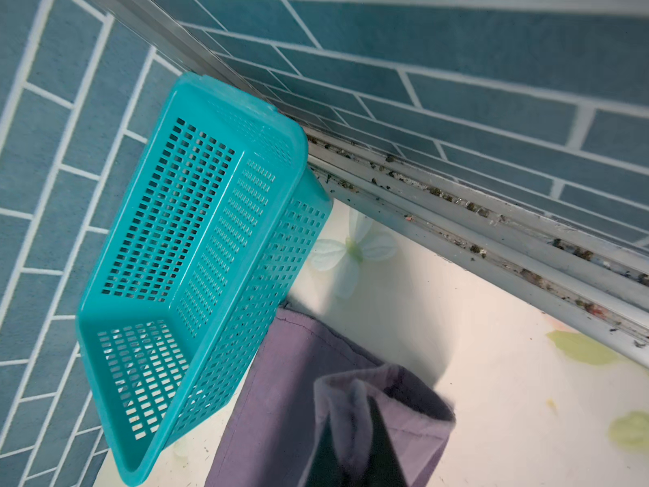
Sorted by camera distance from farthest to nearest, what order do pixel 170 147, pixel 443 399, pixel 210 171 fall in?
pixel 210 171 → pixel 170 147 → pixel 443 399

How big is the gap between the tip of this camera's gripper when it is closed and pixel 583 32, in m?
0.139

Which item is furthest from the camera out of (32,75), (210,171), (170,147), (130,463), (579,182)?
(210,171)

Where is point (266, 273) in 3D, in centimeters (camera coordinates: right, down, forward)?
(-5.5, 2.9, 27.3)

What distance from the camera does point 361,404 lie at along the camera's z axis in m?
0.080

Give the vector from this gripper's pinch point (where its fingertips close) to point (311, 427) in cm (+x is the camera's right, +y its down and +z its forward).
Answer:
(-2.1, 13.0, 19.6)

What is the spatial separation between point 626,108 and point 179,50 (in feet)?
1.351

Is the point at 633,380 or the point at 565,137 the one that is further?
the point at 633,380

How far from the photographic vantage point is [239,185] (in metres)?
0.427

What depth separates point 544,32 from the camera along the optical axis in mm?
89

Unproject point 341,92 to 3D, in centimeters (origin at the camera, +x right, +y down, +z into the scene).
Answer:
(1.6, -12.1, 24.0)

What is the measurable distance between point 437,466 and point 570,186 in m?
0.225

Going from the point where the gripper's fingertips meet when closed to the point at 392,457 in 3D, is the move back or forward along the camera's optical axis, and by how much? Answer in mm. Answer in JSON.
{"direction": "back", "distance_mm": 28}

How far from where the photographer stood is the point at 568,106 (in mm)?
110

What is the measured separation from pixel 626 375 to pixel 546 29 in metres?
0.210

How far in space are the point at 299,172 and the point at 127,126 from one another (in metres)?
0.280

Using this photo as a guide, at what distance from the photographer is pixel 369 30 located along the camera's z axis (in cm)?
14.4

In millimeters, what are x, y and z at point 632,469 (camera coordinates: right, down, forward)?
(197, 136, 151)

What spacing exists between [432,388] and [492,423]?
50mm

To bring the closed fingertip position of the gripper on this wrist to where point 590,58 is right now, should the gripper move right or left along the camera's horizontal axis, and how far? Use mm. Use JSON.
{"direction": "right", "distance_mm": 82}

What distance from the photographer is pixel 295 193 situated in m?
0.246

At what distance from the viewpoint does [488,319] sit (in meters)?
0.214

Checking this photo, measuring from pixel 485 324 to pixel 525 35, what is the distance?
190 mm

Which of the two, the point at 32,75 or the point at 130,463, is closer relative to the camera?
the point at 130,463

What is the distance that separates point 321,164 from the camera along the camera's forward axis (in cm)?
37.2

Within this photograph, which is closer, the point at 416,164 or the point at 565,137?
the point at 565,137

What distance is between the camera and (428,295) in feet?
0.804
